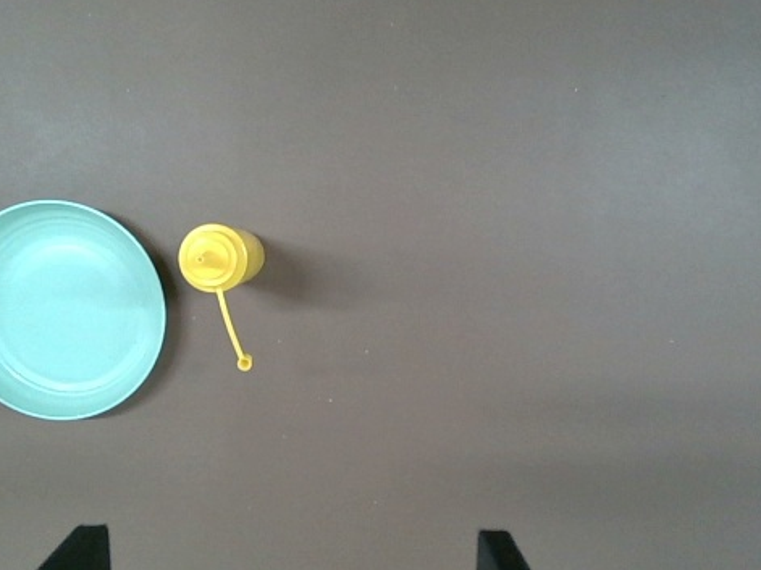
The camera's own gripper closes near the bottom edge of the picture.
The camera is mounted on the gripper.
Q: Lateral offset, tool tip to the yellow squeeze bottle? Roughly is fine.
A: 7 centimetres left
Q: After a 70 centimetres push forward along its pointing axis, is the end effector still shy of the yellow squeeze bottle?
A: no
Q: Based on the wrist camera, what up or down move of the end effector aligns it with the yellow squeeze bottle? Roughly is fine.
A: 7 centimetres up
